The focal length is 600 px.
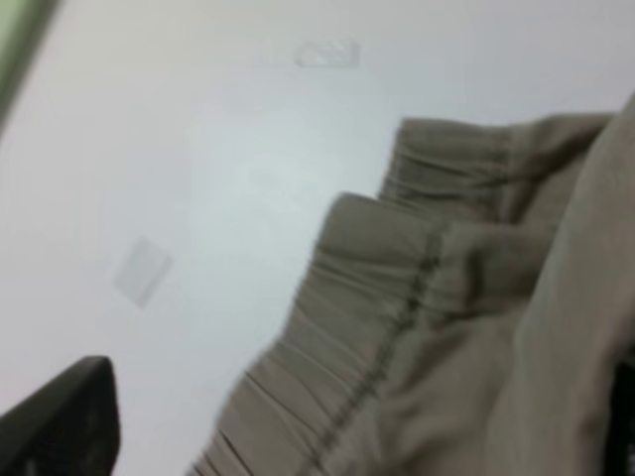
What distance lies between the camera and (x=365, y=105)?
0.875 ft

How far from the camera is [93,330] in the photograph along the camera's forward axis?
28.3cm

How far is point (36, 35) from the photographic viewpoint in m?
0.328

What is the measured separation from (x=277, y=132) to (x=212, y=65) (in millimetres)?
50

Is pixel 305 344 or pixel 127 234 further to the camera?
pixel 127 234

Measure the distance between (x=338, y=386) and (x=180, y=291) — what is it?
10.4cm

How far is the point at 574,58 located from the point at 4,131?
280 mm

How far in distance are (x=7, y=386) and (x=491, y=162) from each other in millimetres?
242

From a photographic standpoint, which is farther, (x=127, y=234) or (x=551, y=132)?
(x=127, y=234)

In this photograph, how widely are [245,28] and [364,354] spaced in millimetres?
173

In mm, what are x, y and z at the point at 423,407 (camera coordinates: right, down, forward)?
(33, 54, 195)

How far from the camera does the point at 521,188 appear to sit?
0.210 meters

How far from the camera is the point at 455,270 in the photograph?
0.200 metres

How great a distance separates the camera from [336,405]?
200 mm

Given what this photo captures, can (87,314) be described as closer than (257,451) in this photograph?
No

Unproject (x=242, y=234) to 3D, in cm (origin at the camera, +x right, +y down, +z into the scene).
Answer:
(-3.5, -0.2, 27.1)

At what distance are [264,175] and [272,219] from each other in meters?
0.022

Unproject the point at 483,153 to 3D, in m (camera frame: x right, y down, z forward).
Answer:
(0.058, -0.030, 0.213)

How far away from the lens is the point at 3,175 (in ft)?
1.037

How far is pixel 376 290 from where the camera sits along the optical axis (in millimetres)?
205

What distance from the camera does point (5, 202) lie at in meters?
0.312
